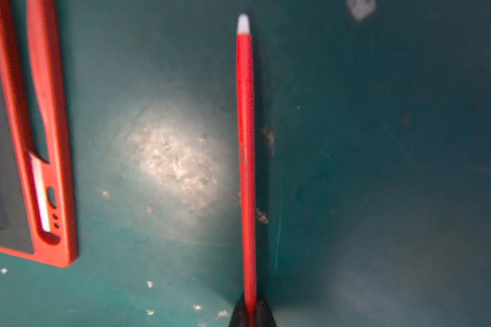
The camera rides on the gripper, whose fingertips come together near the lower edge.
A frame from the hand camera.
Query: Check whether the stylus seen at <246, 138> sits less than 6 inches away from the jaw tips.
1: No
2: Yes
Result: 2
